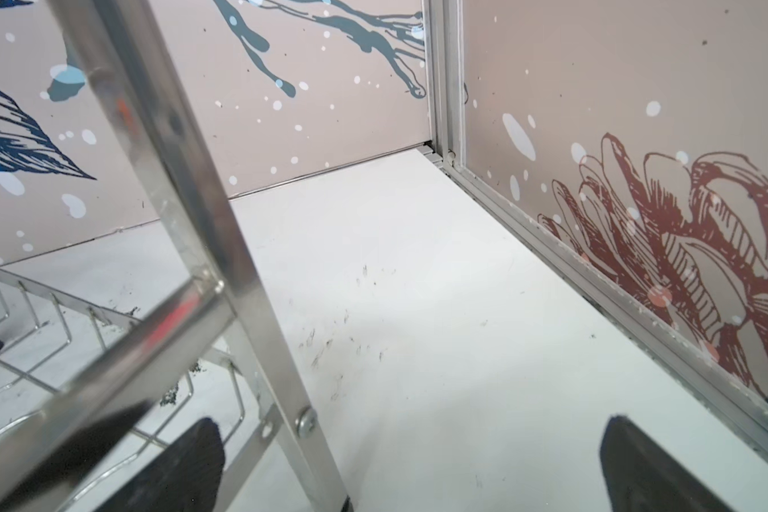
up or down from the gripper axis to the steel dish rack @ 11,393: down
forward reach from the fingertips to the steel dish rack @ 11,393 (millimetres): 125
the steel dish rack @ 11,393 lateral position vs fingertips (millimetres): left: 274
